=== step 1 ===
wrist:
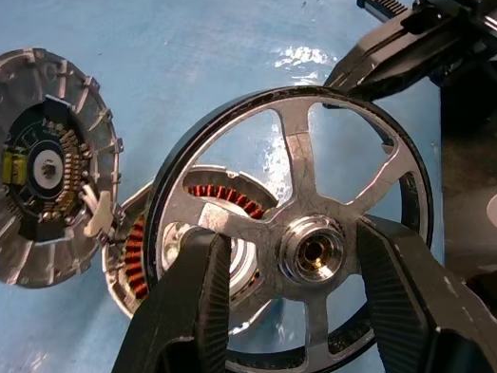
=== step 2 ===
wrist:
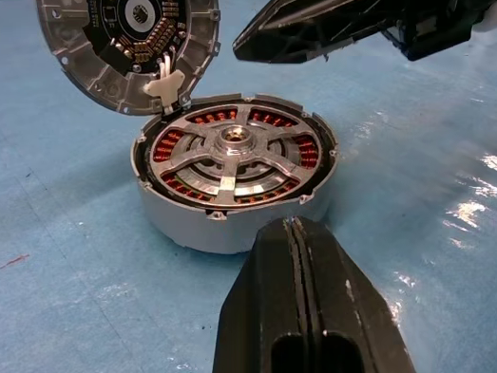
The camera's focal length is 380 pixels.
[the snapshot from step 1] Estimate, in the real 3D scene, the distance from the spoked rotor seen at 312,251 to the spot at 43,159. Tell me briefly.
~0.118 metres

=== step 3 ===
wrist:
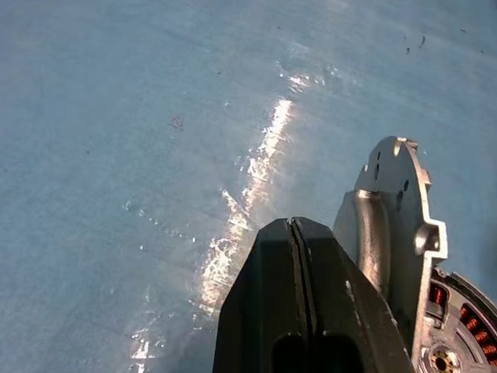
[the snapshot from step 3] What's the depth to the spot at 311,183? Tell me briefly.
It's about 0.239 metres away.

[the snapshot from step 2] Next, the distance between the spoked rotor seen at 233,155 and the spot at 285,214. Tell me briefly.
I get 0.040 metres.

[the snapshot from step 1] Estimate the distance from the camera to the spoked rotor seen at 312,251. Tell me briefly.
I'd estimate 0.096 metres.

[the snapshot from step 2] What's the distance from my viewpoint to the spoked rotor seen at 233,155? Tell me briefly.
That's 0.175 metres.

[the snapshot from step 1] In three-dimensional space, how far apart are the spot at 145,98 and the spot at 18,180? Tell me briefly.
That's roughly 0.159 metres.

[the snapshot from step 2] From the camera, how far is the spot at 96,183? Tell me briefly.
Close to 0.207 metres.

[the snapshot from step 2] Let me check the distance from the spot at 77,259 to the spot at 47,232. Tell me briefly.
They're about 0.025 metres apart.

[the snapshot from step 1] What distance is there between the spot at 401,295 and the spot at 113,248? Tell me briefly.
Estimated: 0.158 metres.

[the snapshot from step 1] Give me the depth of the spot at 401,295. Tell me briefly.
I'd estimate 0.069 metres.

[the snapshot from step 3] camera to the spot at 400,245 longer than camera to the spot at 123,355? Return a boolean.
false

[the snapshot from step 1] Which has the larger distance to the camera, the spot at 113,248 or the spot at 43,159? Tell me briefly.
The spot at 113,248 is deeper.

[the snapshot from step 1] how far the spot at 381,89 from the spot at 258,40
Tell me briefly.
0.173 metres

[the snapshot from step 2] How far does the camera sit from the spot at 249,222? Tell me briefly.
Close to 0.149 metres.

